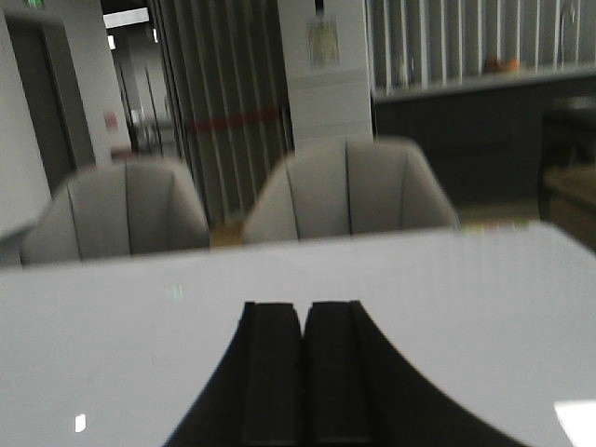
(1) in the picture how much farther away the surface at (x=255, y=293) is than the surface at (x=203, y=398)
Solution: 63.8 centimetres
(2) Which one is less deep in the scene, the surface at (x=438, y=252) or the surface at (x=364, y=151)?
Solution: The surface at (x=438, y=252)
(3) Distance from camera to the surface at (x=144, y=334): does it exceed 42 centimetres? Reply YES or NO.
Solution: YES
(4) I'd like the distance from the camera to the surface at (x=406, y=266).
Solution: 75.2 centimetres
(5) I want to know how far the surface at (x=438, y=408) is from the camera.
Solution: 7.7 centimetres
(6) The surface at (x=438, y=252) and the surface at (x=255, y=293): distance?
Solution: 32.2 centimetres
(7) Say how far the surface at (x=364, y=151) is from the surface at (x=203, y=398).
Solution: 103.5 centimetres
